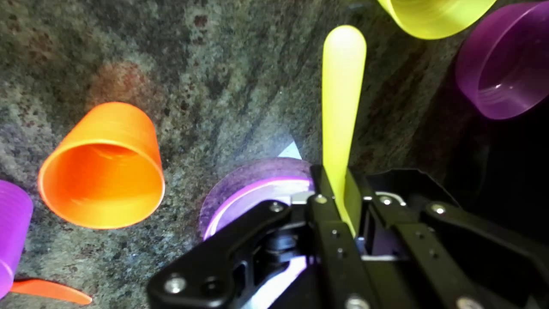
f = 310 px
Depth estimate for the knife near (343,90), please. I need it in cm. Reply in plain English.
The estimated depth of the knife near (343,90) from the camera is 14.4 cm.

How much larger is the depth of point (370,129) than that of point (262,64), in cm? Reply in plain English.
The range offset of point (370,129) beyond point (262,64) is 7.9 cm.

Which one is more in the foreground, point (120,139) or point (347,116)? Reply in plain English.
When point (120,139) and point (347,116) are compared by distance to the camera, the closer is point (347,116).

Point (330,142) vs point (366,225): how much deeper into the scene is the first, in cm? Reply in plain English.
Point (330,142) is farther from the camera than point (366,225) by 2.4 cm.

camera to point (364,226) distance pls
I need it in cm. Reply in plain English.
Point (364,226) is at a depth of 13.4 cm.

